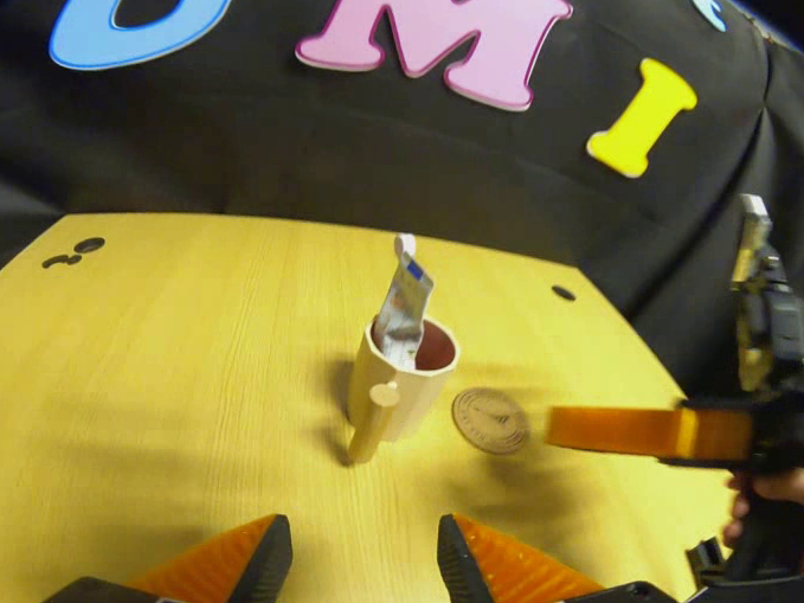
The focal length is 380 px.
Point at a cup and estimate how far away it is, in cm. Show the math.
Location: (423, 382)
Edge pixels: (356, 355), (438, 394)
Apparent size = √((438 − 356)² + (394 − 355)²) = 91 px
Actual size ≈ 7.3 cm
Distance = focal length × actual size ÷ apparent size = 380 × 7.3 ÷ 91 = 30.5 cm
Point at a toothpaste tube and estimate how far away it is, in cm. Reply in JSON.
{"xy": [402, 316], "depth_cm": 28.0}
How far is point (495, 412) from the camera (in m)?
0.385
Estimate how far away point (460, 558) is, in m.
0.106
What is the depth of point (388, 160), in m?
0.506
